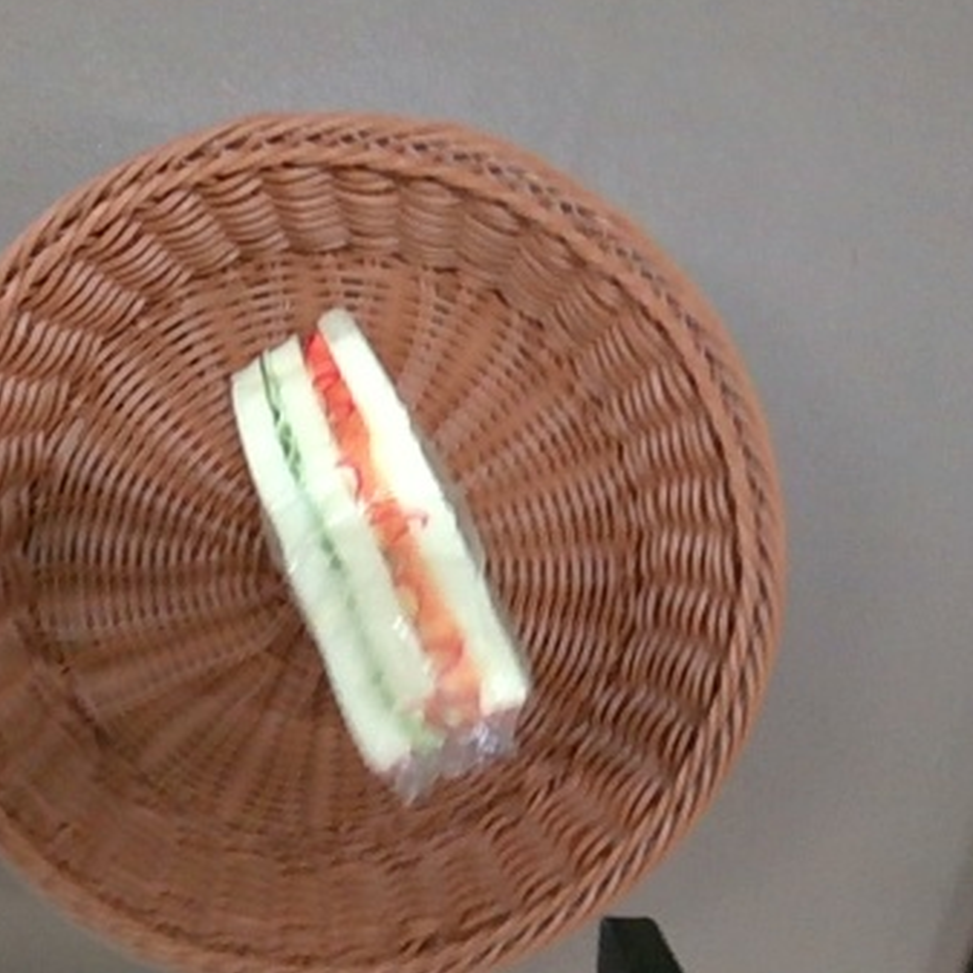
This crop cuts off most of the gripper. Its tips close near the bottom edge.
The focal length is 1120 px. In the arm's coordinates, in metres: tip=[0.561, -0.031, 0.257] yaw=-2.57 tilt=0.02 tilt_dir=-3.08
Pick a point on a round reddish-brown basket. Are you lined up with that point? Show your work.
Round reddish-brown basket: at (111, 677)
Where the gripper would land: (312, 594)
Gap right in the picture ≈ -0.074 m
Gap up in the picture ≈ -0.027 m
Picture right, in the arm's axes = (cos(yaw), sin(yaw)) = (cos(-2.57), sin(-2.57)) = (-0.841, -0.541)
Picture up, in the arm's axes = (-sin(yaw), cos(yaw)) = (0.541, -0.841)
Move = gap right × picture right + gap up × picture up = -0.074 × (-0.841, -0.541) + (-0.027) × (0.541, -0.841) = (0.048, 0.063) m
Target = tip + move = (0.561, -0.031) + (0.048, 0.063) = (0.609, 0.032) m
Distance to move = √(0.048² + 0.063²) = 0.079 m
Lined up (within 0.02 m)? 0.079 ≥ 0.02, so no
